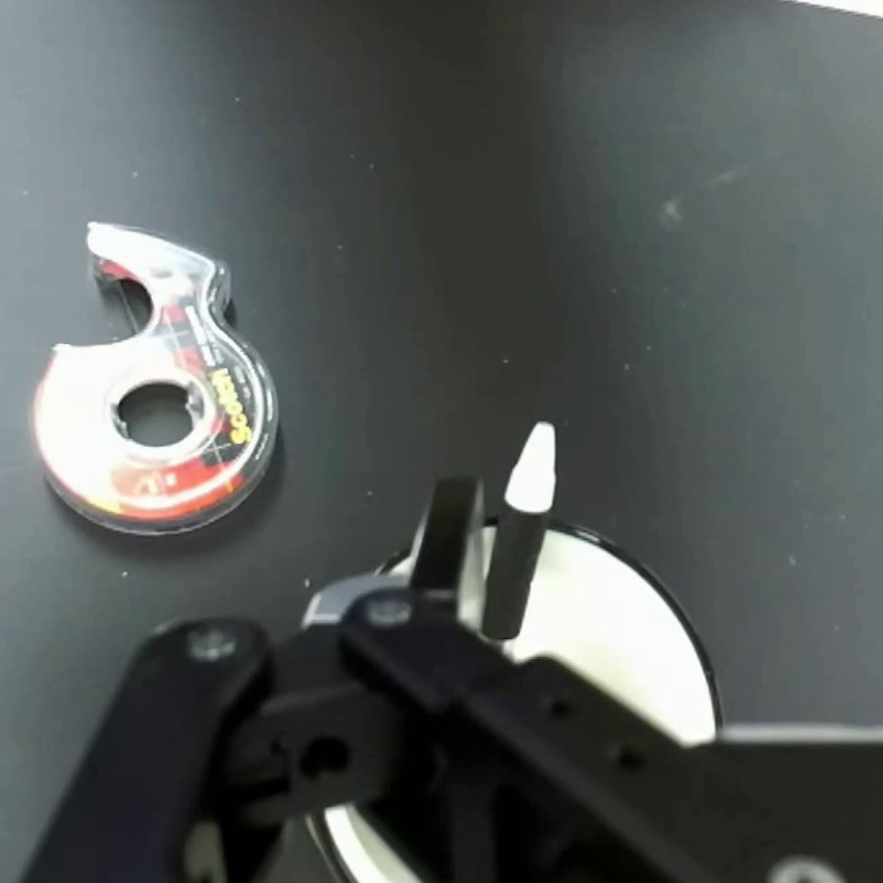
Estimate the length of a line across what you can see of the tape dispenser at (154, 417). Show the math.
Physical span ≈ 8.5 cm
Edge pixels: (119, 528), (207, 257)
Span in the image = √((207 - 119)² + (528 - 257)²) = 285 px
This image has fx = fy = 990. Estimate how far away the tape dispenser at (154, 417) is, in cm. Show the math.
Depth = focal length · physical span / span in the image = 990 · 8.5 / 285 = 29.5 cm
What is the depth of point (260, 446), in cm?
29.1
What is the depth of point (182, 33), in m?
0.347
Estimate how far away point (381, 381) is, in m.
0.327
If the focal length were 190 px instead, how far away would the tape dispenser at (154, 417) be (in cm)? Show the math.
Depth = focal length · physical span / span in the image = 190 · 8.5 / 285 = 5.7 cm
